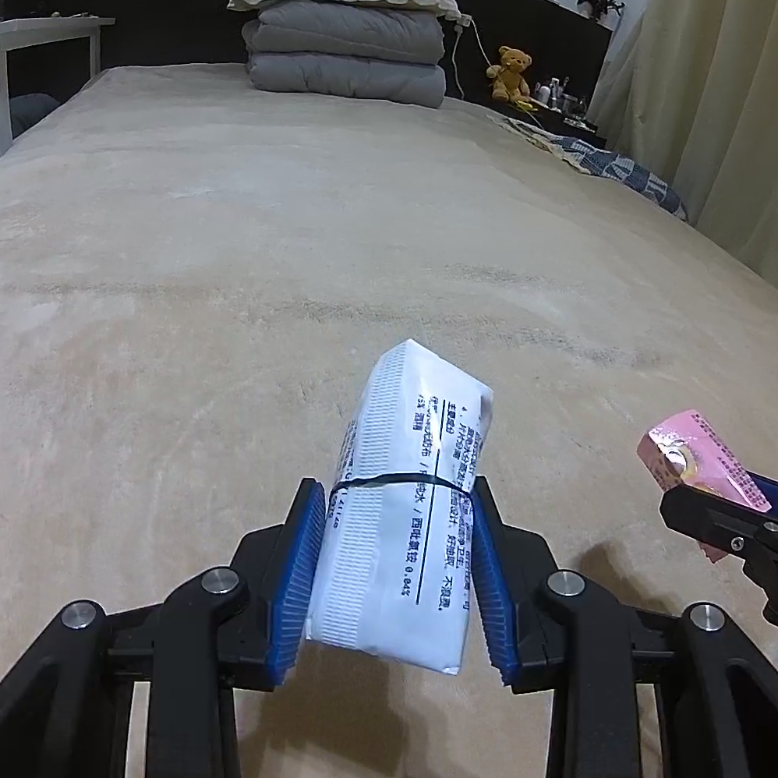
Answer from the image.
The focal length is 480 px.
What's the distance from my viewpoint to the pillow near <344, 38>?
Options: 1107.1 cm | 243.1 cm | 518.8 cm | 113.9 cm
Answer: 113.9 cm
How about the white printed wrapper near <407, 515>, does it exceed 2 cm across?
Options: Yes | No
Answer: Yes
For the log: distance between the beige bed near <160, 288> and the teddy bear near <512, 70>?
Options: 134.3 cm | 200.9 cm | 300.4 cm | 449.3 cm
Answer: 200.9 cm
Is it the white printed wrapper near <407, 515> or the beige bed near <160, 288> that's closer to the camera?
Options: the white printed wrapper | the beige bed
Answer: the white printed wrapper
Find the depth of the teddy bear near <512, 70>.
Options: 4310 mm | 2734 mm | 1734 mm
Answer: 1734 mm
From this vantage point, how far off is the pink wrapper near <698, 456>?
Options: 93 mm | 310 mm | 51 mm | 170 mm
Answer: 170 mm
